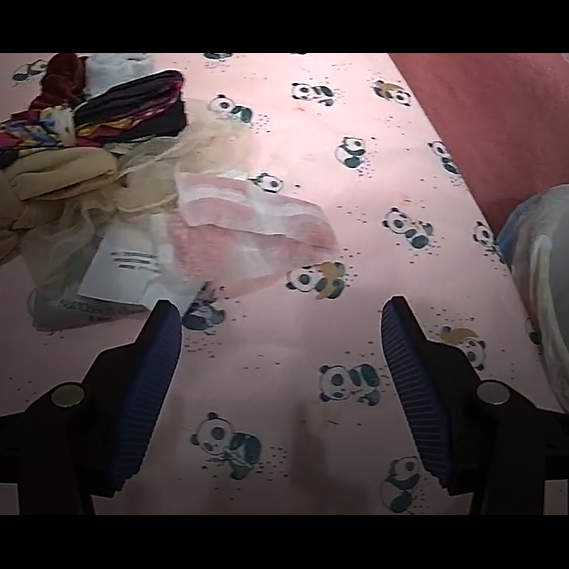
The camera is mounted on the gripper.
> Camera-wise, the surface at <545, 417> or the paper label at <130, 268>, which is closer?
surface at <545, 417>
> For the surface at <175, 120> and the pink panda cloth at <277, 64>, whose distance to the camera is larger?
pink panda cloth at <277, 64>
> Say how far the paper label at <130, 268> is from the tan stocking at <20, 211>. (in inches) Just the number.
2.7
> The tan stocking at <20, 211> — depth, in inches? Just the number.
8.3
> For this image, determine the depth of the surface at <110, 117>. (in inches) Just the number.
8.4
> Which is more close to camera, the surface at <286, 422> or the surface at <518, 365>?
surface at <286, 422>
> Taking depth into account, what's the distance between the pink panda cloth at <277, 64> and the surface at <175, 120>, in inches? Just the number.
6.1
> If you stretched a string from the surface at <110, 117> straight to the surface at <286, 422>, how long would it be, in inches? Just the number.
7.3
